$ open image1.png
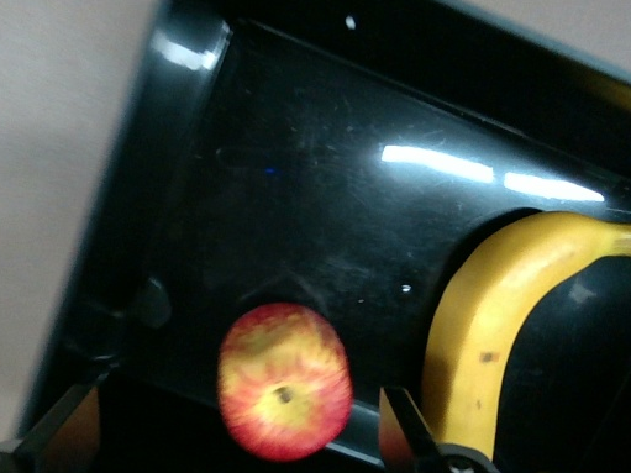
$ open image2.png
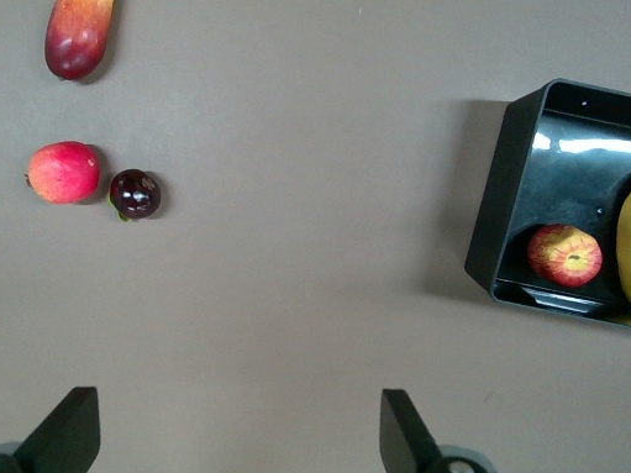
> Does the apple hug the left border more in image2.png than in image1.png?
no
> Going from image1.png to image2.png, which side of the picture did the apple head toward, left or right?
right
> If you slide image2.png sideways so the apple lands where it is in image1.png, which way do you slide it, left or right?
left
